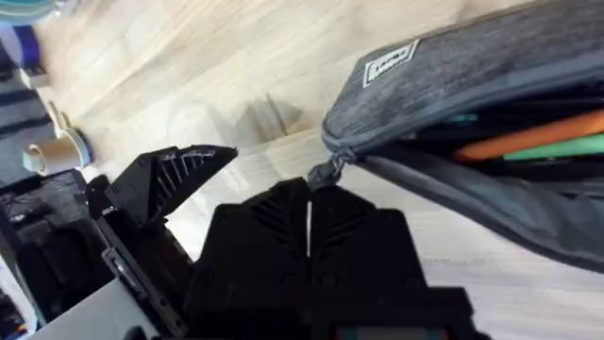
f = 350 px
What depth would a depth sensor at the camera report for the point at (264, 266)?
It's about 4.6 inches away.
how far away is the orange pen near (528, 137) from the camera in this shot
I'd estimate 6.4 inches.
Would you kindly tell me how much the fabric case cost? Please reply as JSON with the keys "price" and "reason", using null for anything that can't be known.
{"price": null, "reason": "The photo does not show what the case cost."}
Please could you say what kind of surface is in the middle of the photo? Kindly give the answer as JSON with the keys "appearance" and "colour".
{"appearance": "wood-grain", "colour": "pale whitish beige"}
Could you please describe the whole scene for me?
A black gripper is at the end of a partly open grey fabric pencil case, close to its zipper pull. Orange and green pen-like items show inside the case, which lies on a pale wood-grain surface. Blurry items, including what looks like a roll of tape, are at the left edge.
